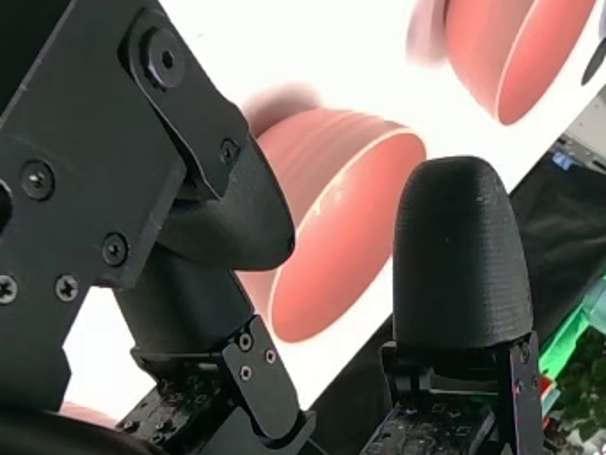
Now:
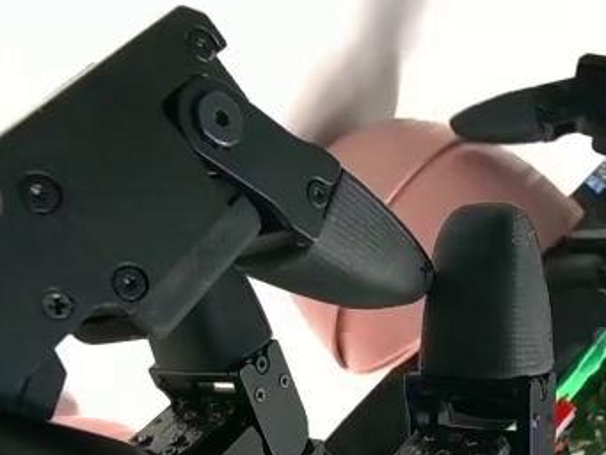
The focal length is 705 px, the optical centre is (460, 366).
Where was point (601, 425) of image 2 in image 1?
[595, 403]
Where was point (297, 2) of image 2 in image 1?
out of view
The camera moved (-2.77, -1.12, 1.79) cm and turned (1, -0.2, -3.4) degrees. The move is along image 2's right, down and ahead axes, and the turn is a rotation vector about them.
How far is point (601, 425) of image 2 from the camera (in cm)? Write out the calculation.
Same point in image 1: (595, 403)
Lens distortion: small
Without the rotation = (595, 403) rotated by (-1, 0.2, 3.4) degrees = (595, 423)
Parallax in x = 595 - 601 = -6 px, too small to triangulate
Estimated depth ~ 374.3 cm
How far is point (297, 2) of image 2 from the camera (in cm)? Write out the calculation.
Same point in image 1: out of view, so can't triangulate
Estimated depth ~ 23.7 cm
